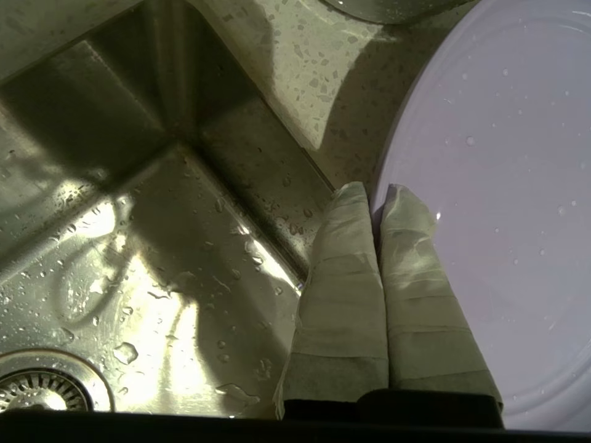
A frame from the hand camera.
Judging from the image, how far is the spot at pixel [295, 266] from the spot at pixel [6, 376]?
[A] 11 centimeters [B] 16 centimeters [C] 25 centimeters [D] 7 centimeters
C
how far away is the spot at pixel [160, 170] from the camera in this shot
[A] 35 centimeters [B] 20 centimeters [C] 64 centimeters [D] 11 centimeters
A
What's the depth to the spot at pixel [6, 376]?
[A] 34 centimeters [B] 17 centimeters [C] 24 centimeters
A
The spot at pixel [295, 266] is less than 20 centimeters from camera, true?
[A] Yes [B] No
B
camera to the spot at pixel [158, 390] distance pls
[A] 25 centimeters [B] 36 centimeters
B
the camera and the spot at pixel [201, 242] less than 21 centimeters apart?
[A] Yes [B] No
B
